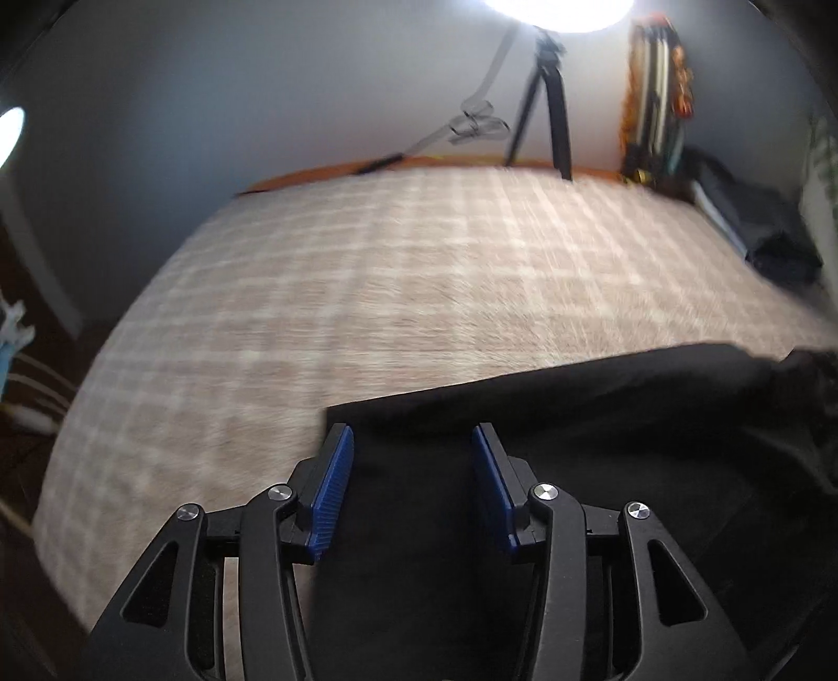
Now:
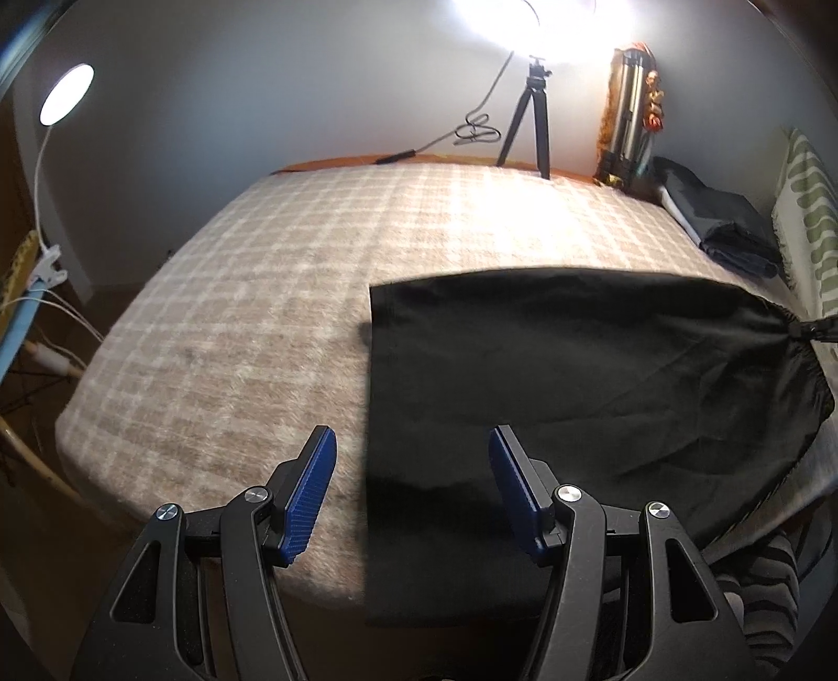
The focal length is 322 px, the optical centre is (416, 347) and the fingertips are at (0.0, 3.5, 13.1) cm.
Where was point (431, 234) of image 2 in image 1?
[429, 263]
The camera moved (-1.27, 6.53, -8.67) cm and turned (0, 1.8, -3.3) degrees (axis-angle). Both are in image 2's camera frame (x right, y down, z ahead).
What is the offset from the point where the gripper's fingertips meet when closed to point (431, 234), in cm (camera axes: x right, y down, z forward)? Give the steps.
Match in image 1: (429, 263)
Lens distortion: too large to triangulate
Depth by eye ≈ 28.8 cm
Right of the camera ≈ 1.4 cm
Down from the camera ≈ -10.6 cm
Offset = (right, down, depth) - fingertips = (1.4, -10.6, 28.8) - (0.0, 3.5, 13.1) = (1.4, -14.1, 15.7) cm
Is that point where the fingertips would close? no
